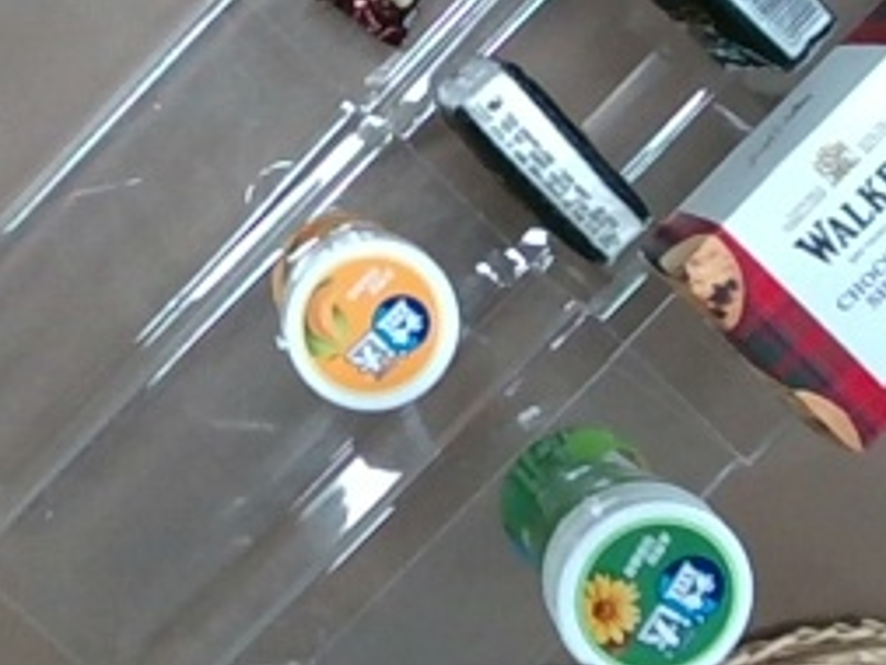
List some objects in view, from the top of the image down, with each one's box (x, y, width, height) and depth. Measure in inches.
- chocolate candy bar: [438, 56, 213, 210], 17.2 in
- white round container: [277, 217, 185, 196], 15.6 in

